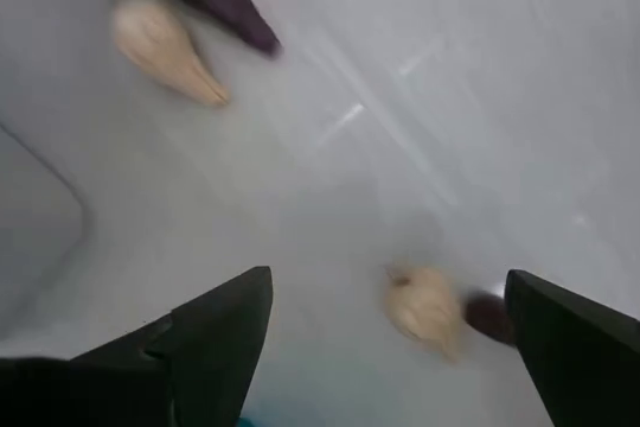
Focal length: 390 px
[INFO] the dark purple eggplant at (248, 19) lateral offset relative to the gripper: 7 centimeters left.
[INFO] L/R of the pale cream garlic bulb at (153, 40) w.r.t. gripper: Left.
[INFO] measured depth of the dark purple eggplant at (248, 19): 22 centimeters.
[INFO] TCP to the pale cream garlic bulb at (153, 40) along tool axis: 12 centimeters.
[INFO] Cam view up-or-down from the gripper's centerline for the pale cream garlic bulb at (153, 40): Up.
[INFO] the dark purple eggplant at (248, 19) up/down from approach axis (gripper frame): 8 centimeters up.
